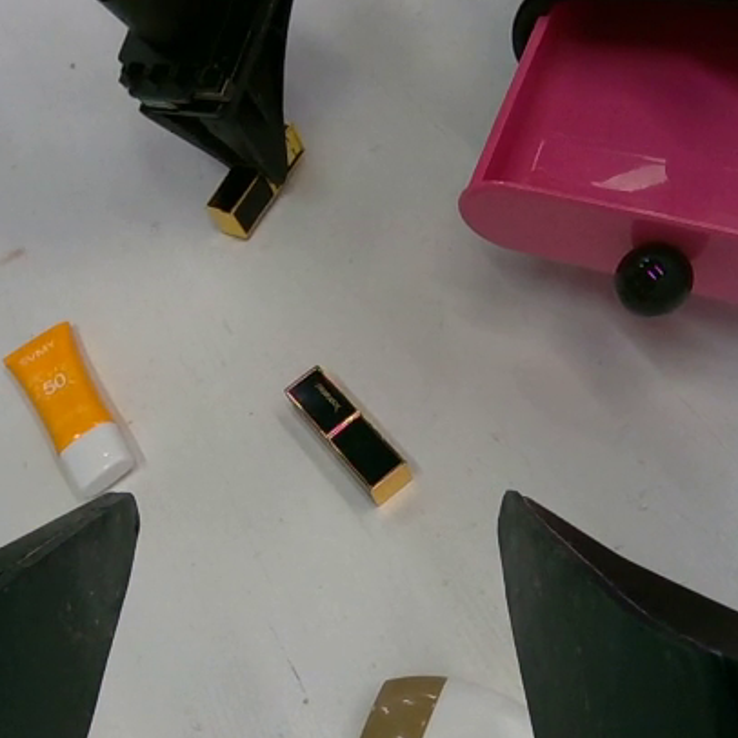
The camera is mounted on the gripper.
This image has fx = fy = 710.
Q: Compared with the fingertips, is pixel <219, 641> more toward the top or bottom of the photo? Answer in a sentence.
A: Pixel <219, 641> is closer to the bottom edge than the fingertips.
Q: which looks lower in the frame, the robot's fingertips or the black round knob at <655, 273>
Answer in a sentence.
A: The robot's fingertips are lower in the frame.
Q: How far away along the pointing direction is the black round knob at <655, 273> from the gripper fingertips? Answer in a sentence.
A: To be level with the black round knob at <655, 273>, the gripper must still advance 0.147 m.
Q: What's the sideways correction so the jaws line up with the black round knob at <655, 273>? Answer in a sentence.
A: Lining my fingers up with the black round knob at <655, 273> takes a sideways move of 0.129 m to the right.
